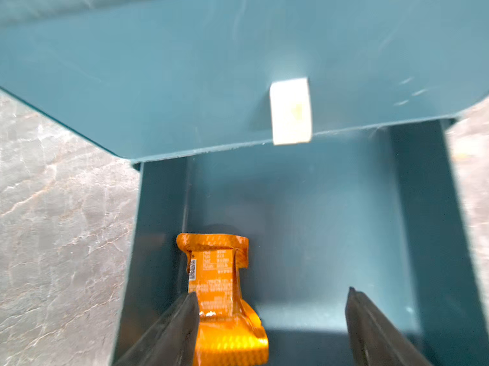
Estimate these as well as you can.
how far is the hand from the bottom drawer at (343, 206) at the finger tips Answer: 11.0 centimeters
